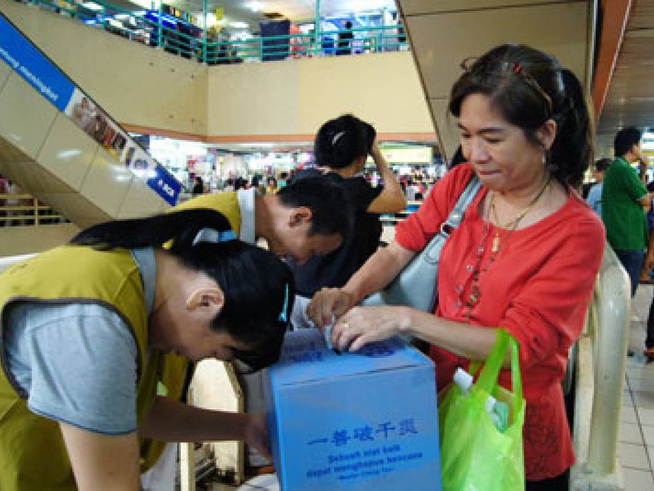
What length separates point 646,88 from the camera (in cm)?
525

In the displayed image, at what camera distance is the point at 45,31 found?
938 cm

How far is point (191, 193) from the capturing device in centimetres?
1066

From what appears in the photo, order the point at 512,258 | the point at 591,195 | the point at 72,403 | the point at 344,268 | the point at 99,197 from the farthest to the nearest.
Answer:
the point at 99,197
the point at 591,195
the point at 344,268
the point at 512,258
the point at 72,403

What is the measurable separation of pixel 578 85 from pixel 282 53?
1209 centimetres

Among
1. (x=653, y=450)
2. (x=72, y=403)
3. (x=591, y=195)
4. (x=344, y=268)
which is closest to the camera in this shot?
(x=72, y=403)

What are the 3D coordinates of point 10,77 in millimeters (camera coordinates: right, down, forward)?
(-3788, -2009, 6295)

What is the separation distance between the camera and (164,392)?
1272mm

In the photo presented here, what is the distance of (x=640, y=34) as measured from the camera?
3.15 m

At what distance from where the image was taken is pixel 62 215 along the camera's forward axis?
8749mm

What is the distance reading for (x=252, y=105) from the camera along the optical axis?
12119mm

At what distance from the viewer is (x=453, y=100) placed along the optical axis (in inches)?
42.7

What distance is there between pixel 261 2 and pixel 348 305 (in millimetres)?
15879

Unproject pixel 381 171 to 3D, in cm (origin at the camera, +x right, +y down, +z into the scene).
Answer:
(26, -36, 252)

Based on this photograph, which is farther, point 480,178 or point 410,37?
point 410,37

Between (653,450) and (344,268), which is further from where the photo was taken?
(653,450)

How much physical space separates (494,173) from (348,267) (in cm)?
107

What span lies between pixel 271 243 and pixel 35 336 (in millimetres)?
1058

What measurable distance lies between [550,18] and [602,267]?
201 cm

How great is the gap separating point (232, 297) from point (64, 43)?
10.7 m

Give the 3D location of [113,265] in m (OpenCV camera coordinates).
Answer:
(-0.33, 0.03, 0.82)

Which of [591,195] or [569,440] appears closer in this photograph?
[569,440]

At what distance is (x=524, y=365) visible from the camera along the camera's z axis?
0.94 metres
